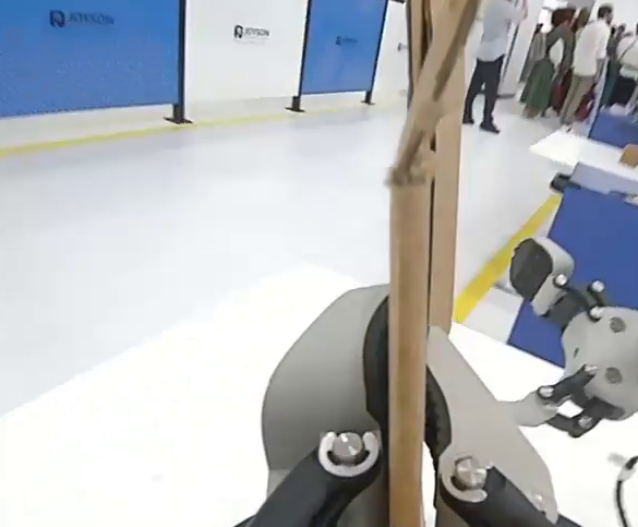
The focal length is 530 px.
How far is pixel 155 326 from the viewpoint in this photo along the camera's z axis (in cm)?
177.7

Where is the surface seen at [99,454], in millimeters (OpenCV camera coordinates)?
(-182, 158, 443)

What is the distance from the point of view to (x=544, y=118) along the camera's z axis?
19.616 feet

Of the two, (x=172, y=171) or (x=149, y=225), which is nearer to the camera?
(x=149, y=225)

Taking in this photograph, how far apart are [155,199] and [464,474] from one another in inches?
107.93

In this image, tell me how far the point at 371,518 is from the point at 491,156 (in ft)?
16.494

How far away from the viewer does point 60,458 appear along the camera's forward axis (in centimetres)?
43.6

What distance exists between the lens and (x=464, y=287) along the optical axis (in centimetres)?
236.9

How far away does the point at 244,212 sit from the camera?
271.5 cm

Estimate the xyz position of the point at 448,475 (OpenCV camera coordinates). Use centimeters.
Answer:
(2.2, 3.6, 8.4)

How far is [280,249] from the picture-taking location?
241.2 cm

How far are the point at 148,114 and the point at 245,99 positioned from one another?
83.1 centimetres

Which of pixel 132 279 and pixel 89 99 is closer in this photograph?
pixel 132 279

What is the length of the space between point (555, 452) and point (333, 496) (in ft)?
1.677

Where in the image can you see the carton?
[424,108]

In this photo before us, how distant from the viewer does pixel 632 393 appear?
294 millimetres

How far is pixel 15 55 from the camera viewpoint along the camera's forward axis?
2.892 meters

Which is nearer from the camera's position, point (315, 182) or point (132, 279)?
point (132, 279)
